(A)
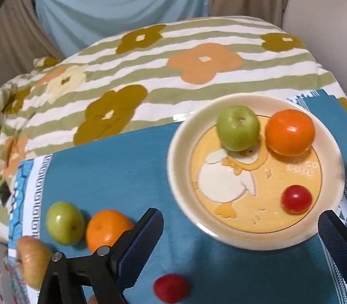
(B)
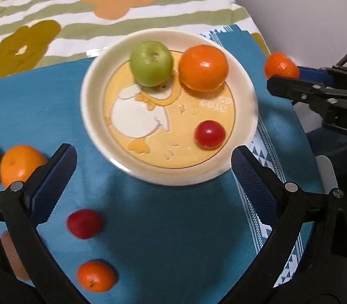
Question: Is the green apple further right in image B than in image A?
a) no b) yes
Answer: a)

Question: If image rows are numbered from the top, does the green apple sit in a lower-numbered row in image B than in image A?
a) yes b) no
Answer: a)

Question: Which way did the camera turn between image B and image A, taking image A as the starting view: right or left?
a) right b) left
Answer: a)

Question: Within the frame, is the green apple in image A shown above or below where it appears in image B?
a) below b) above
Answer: a)

